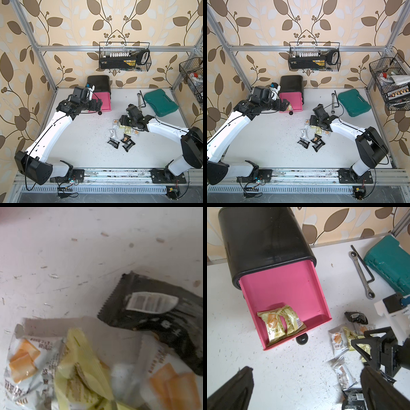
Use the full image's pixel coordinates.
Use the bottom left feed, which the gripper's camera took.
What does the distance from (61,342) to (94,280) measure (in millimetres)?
59

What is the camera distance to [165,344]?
0.17 meters

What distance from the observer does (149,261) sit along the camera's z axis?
0.19 m

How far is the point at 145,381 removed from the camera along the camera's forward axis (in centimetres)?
16.0

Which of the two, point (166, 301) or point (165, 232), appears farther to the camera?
point (165, 232)

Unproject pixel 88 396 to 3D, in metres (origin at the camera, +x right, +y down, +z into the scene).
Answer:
(-0.010, 0.059, 0.144)

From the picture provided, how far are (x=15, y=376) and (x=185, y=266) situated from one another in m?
0.16

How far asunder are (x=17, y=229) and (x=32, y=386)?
14.5cm

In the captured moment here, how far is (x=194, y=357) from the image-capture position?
0.15 m

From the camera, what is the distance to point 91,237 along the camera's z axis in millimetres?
188

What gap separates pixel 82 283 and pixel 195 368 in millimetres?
100

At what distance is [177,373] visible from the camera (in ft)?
0.52

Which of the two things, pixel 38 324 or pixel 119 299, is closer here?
pixel 119 299

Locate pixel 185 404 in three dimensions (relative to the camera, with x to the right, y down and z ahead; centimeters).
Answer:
(5.3, 6.2, 15.7)

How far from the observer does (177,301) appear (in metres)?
0.15

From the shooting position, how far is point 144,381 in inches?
6.29
